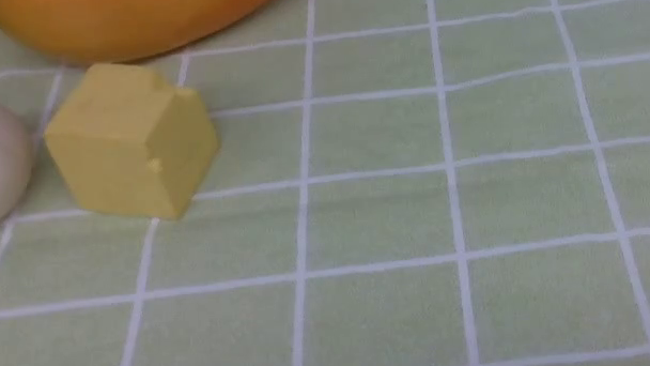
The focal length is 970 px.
- true distance pixel (607, 2) to pixel (329, 252) (millimetres): 147
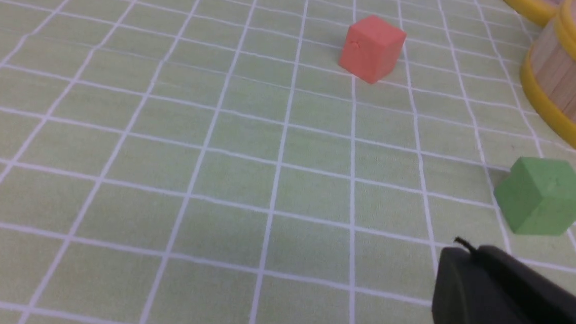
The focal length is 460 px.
- true distance pixel (114, 54) to pixel (558, 116) (millimetres): 348
